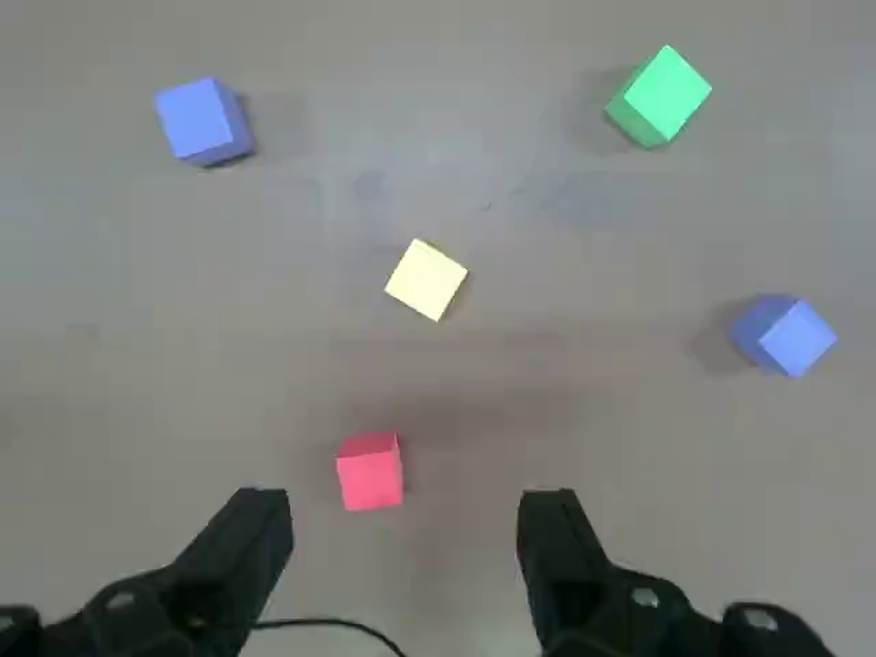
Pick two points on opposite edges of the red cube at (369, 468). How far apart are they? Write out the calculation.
Physical size ≈ 8.7 cm
Endpoints: (366, 432), (373, 510)
Size in the image = √((373 − 366)² + (510 − 432)²) = 78 px
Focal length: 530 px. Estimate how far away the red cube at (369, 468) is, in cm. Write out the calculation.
Depth = focal length × physical size / size in the image = 530 × 8.7 / 78 = 59.1 cm
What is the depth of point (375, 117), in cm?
55.2
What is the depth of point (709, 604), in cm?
65.9
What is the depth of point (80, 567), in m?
0.643
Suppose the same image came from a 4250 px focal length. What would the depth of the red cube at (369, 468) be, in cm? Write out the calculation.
Depth = focal length × physical size / size in the image = 4250 × 8.7 / 78 = 474.0 cm
